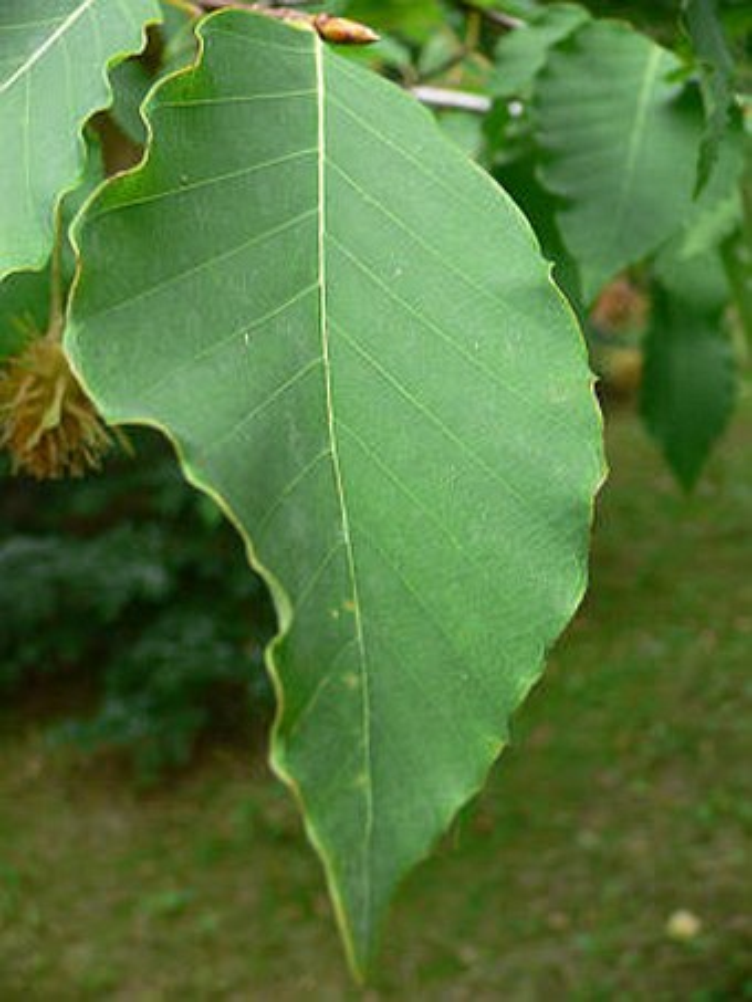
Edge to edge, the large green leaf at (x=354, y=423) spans 5.4 cm.
